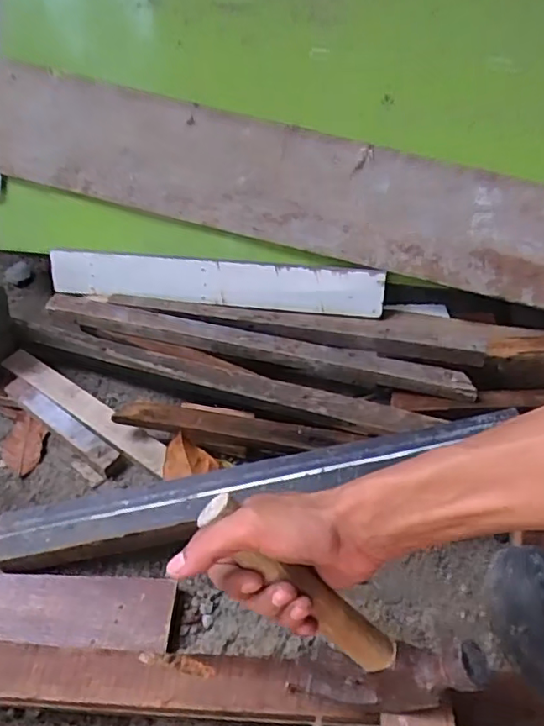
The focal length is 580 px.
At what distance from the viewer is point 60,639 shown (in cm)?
54.3

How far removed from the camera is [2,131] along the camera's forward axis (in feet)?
2.729

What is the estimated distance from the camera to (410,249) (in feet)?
2.732

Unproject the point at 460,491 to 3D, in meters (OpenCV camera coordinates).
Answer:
(0.106, 0.072, 0.323)

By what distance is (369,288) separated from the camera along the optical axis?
32.68 inches

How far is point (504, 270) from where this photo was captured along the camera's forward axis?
0.817 m

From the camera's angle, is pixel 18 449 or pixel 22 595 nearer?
pixel 22 595

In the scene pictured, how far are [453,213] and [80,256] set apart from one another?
0.546 m

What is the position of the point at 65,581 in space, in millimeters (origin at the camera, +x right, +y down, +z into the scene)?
(-208, 219, 581)

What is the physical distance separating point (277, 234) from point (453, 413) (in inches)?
13.74

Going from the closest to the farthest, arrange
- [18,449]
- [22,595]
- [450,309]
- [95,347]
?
[22,595], [18,449], [95,347], [450,309]

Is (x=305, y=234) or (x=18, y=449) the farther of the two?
(x=305, y=234)

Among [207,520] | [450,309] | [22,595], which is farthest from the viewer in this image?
[450,309]

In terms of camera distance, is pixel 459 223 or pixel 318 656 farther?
pixel 459 223

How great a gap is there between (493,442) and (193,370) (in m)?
0.477

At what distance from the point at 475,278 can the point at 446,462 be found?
0.557 meters

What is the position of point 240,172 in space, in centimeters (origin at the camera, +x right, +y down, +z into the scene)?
(-4.5, -27.0, 82.9)

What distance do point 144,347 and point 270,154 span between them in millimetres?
320

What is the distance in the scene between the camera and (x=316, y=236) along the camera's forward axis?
81.7 cm

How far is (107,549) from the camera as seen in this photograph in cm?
58.9

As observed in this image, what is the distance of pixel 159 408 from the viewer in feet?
2.241

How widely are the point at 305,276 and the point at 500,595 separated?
1.655 feet

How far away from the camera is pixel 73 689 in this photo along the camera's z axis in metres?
0.464
